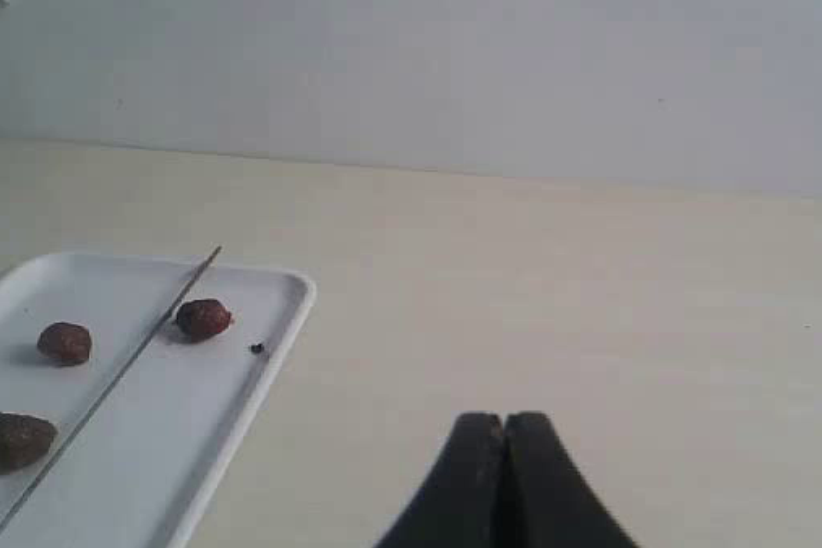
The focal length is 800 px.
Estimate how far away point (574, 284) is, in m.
0.551
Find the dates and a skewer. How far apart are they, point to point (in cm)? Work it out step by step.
Dates: at (15, 440), depth ~ 37.1 cm
Skewer: at (111, 388), depth ~ 43.1 cm
Difference in the image plane ~ 2.0 cm
Depth difference = 43.1 - 37.1 = 6.0 cm
Straight-line distance = sqrt(difference in the image plane**2 + depth difference**2) = sqrt(2.0**2 + 6.0**2) = 6.3 cm
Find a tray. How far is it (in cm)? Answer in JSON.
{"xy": [177, 443], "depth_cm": 39.8}
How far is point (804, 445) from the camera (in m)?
0.426
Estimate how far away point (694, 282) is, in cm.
56.2
